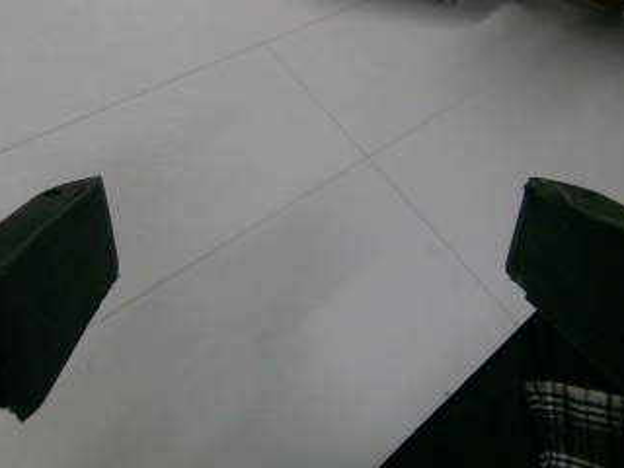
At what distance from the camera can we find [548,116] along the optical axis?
0.265 m

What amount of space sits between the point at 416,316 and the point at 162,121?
0.153 metres

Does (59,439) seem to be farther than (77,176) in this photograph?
No

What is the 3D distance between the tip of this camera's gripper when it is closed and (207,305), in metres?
0.085

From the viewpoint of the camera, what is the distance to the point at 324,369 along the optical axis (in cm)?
17.3

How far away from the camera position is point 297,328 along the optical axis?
0.178 meters

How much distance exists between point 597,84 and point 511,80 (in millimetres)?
63

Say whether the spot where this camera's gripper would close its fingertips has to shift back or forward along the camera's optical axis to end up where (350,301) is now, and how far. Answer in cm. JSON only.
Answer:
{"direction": "forward", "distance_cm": 8.0}

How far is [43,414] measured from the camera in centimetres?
14.5

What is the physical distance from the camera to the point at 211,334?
169 millimetres

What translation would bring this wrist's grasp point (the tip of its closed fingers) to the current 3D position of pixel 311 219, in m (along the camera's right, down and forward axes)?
(0.002, -0.002, 0.094)

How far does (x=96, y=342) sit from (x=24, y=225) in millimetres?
106

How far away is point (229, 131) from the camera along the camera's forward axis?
0.213m

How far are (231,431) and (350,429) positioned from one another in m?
0.046

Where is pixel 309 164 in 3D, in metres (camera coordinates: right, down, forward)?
(-0.002, -0.035, 0.214)

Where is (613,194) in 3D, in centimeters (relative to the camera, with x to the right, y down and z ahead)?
(16.9, -2.3, 24.8)

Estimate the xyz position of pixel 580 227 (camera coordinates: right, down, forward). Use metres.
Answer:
(0.044, -0.001, 0.072)

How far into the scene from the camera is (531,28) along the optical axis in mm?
298

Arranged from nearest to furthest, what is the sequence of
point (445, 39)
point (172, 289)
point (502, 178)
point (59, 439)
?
1. point (59, 439)
2. point (172, 289)
3. point (502, 178)
4. point (445, 39)

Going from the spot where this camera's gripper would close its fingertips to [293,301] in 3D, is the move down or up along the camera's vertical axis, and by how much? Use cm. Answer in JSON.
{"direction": "down", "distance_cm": 3.4}

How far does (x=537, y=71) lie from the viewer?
280mm

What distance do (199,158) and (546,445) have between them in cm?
19.6

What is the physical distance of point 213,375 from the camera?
16.3cm

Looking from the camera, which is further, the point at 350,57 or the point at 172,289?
the point at 350,57

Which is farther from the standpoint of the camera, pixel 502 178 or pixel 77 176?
pixel 502 178

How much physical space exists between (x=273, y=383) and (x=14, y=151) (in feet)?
0.510

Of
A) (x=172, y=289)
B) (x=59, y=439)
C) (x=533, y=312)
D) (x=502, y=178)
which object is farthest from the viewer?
(x=502, y=178)
